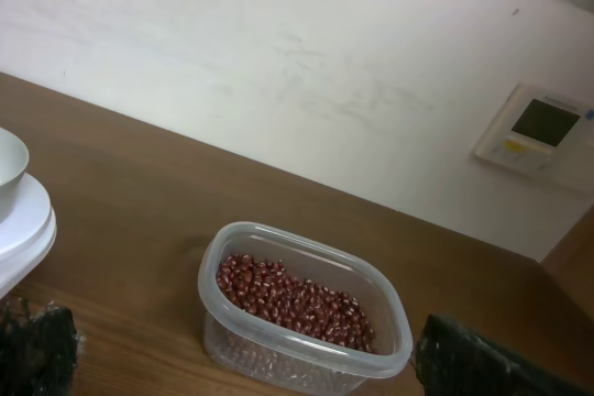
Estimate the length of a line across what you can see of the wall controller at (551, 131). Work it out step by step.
Physical size ≈ 12.9 cm
Edges: (535, 177), (565, 97)
Size in pixels = √((565 - 535)² + (177 - 97)²) = 85 px
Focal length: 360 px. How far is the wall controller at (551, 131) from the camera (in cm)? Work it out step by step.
Distance from the camera = focal length · physical size / size in pixels = 360 · 12.9 / 85 = 54.6 cm
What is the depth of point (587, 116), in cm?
53.3
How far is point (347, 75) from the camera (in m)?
0.551
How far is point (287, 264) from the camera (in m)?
0.320
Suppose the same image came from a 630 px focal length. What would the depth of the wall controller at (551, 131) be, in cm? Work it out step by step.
Distance from the camera = focal length · physical size / size in pixels = 630 · 12.9 / 85 = 95.6 cm
